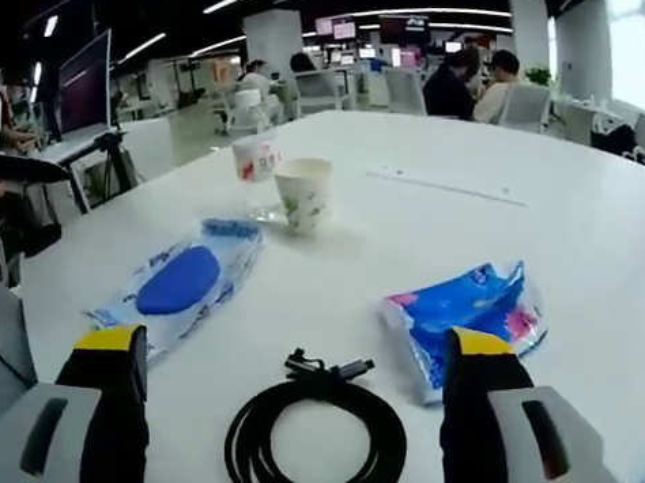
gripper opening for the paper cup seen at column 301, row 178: 2 in
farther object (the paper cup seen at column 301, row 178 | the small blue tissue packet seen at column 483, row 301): the paper cup
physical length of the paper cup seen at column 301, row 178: 4 in
